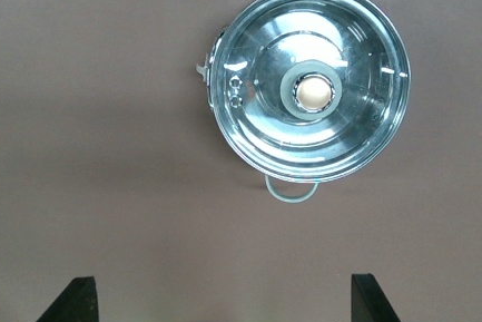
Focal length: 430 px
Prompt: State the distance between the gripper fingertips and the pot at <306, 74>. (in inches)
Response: Approximately 13.6 inches

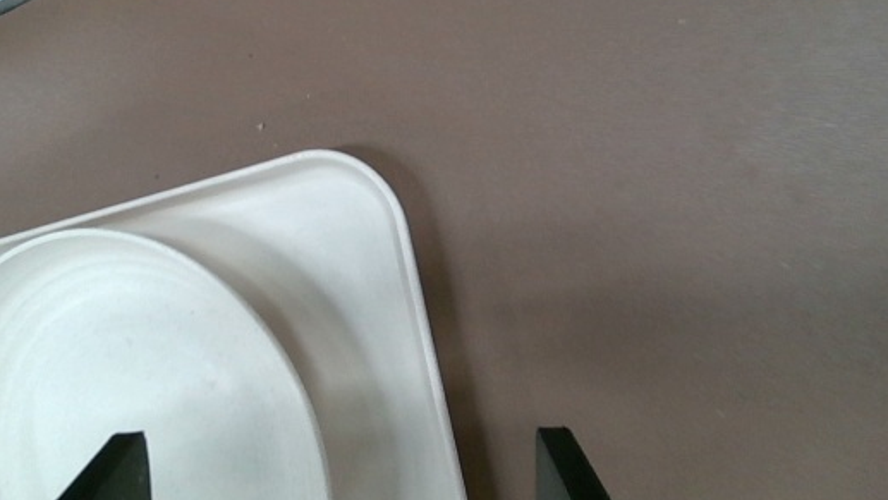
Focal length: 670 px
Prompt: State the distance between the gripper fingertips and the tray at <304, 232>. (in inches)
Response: Approximately 4.1 inches

